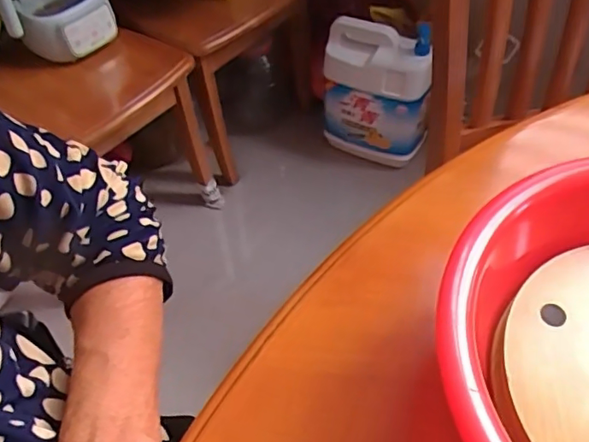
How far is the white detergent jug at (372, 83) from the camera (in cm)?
135.8
